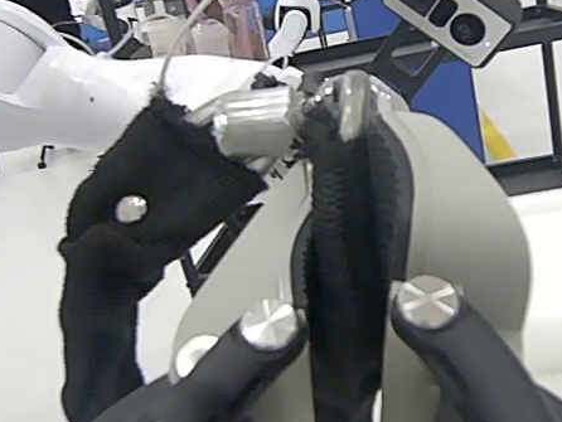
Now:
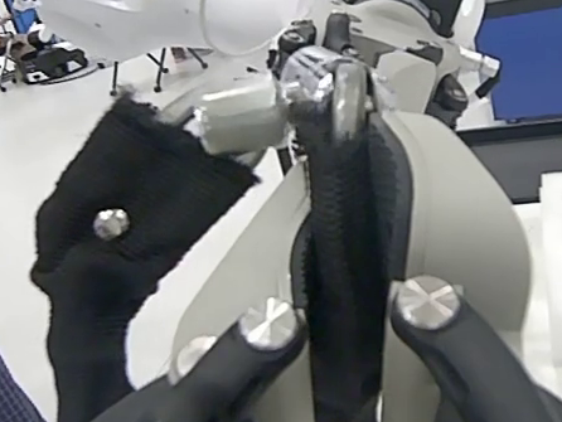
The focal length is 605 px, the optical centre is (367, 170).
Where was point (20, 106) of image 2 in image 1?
out of view
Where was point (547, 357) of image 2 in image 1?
hidden
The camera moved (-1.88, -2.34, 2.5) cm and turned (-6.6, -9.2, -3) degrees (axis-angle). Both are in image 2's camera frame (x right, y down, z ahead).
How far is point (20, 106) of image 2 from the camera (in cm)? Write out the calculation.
In image 1: out of view, so can't triangulate
Depth by eye ≈ 430.5 cm
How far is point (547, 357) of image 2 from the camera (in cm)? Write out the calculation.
In image 1: hidden, so can't triangulate
Depth by eye ≈ 41.9 cm
